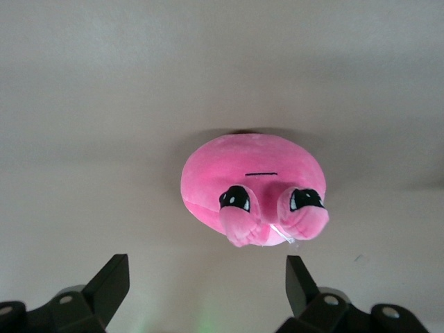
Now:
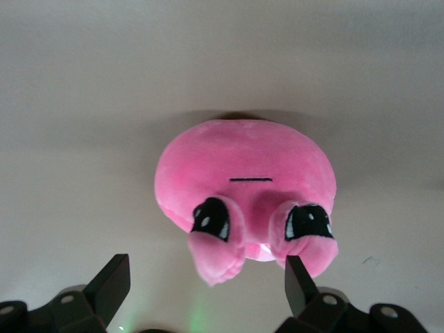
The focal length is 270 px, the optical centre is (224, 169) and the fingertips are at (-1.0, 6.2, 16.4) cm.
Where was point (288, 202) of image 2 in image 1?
[291, 187]
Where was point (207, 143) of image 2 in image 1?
[226, 149]
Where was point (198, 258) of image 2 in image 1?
[228, 224]
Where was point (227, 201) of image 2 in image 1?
[246, 187]
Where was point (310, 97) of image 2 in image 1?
[302, 117]
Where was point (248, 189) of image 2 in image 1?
[260, 181]
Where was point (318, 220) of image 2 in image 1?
[313, 197]
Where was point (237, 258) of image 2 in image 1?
[257, 224]
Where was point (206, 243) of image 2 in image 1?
[234, 213]
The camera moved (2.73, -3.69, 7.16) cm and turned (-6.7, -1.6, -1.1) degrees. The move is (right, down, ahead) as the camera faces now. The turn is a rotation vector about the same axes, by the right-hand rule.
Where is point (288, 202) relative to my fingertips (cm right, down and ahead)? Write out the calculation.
Match in image 1: (291, 187)
Lens distortion: small
Without the rotation = (291, 187) rotated by (6.7, 1.6, 1.1) degrees = (299, 157)
Shift in y = 157 − 202 = -45 px
Pixels from centre = 157 − 169 = -12 px
Depth = (focal length × move down − pixels from centre × move ahead) ÷ shift = (270 × (-3.69) − (-12) × 7.16) ÷ (-45) = (-996.3 − (-85.92)) ÷ (-45) = -910.38 ÷ (-45) = 20.2 cm
Right of the camera = (x − centre x) × depth ÷ focal length = (288 − 224) × 20.2 ÷ 270 = 4.8 cm
Down from the camera = (y − centre y) × depth ÷ focal length = (202 − 169) × 20.2 ÷ 270 = 2.5 cm
From the fingertips = (right, down, depth) − fingertips = (4.8, 2.5, 20.2) − (-1.0, 6.2, 16.4) = (5.8, -3.7, 3.8) cm
Would closing now pinch that exact spot? no
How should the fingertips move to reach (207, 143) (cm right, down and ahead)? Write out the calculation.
Match in image 1: (226, 149)
Lens distortion: small
Without the rotation = (226, 149) rotated by (6.7, 1.6, 1.1) degrees = (234, 117)
Shift in x = 234 − 207 = 27 px
Pixels from centre = 234 − 224 = 10 px
Depth = (focal length × move right − pixels from centre × move ahead) ÷ shift = (270 × 2.73 − 10 × 7.16) ÷ 27 = (737.1 − 71.6) ÷ 27 = 665.5 ÷ 27 = 24.6 cm
Right of the camera = (x − centre x) × depth ÷ focal length = (207 − 224) × 24.6 ÷ 270 = -1.5 cm
Down from the camera = (y − centre y) × depth ÷ focal length = (143 − 169) × 24.6 ÷ 270 = -2.4 cm
From the fingertips = (right, down, depth) − fingertips = (-1.5, -2.4, 24.6) − (-1.0, 6.2, 16.4) = (-0.5, -8.6, 8.2) cm
Would closing now pinch that exact spot? no
